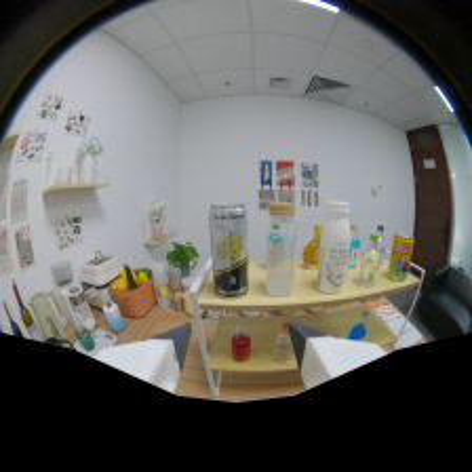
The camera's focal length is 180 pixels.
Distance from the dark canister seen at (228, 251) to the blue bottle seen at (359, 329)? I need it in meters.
around 0.326 metres

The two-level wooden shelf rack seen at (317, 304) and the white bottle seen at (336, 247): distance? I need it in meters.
around 0.092 metres

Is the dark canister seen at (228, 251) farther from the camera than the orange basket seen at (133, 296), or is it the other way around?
the orange basket

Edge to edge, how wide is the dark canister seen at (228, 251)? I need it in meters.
around 0.052 metres

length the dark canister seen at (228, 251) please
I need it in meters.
around 0.135 metres

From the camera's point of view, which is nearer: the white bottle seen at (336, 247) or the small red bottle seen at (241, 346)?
the white bottle

